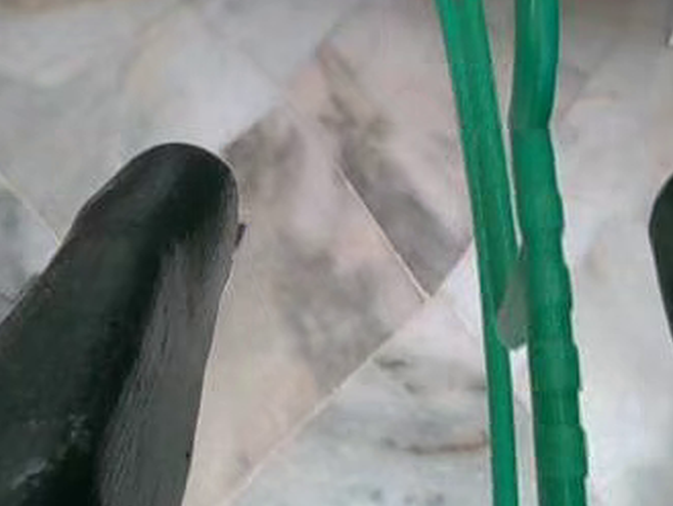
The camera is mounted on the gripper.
Figure out whether the point at (x=111, y=261) or the point at (x=162, y=29) is nearer the camera. Tell me briefly. the point at (x=111, y=261)
Which one is deeper in the image, the point at (x=76, y=363) or the point at (x=140, y=11)? Tell me briefly. The point at (x=140, y=11) is the farther one.
Depth reading at the point at (x=461, y=486)? Tell me briefly. Close to 78.8 centimetres.
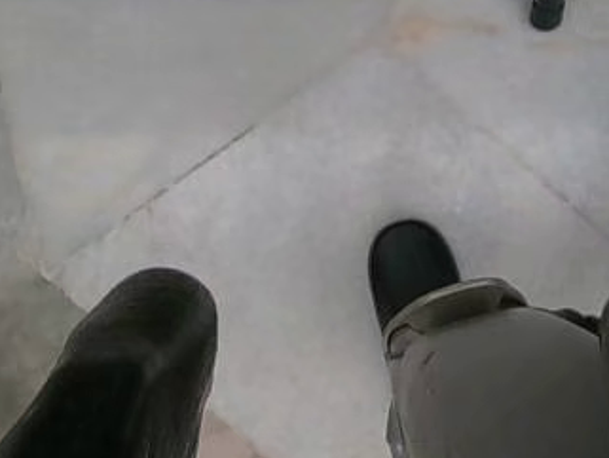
Depth reading at the pale marble floor at (x=258, y=86)? Tell me briefly. Close to 59.4 centimetres.
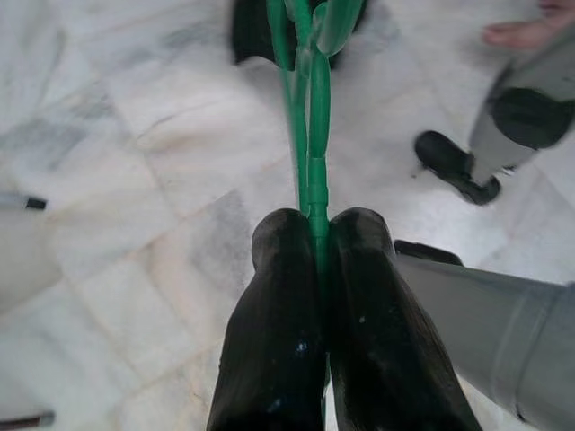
Depth reading at the point at (x=349, y=194)? Tell me briefly. Close to 73.2 centimetres.
